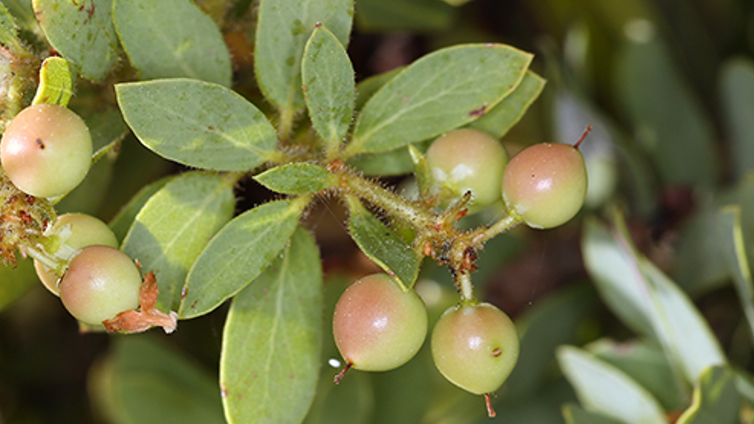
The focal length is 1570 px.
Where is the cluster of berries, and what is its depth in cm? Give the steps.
Pixel: (464, 325)
Edges: (381, 371), (543, 144)
Size in the image = sqrt((543 - 381)^2 + (371 - 144)^2) = 279 px
Physical size ≈ 2.3 cm
Depth = focal length * physical size / size in the image = 1570 * 2.3 / 279 = 12.9 cm
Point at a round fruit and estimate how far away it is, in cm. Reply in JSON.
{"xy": [378, 323], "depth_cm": 13.1}
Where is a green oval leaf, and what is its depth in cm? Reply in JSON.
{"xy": [274, 351], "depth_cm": 14.0}
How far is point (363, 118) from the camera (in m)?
0.14
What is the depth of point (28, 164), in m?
0.12
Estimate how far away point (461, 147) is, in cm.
13.8
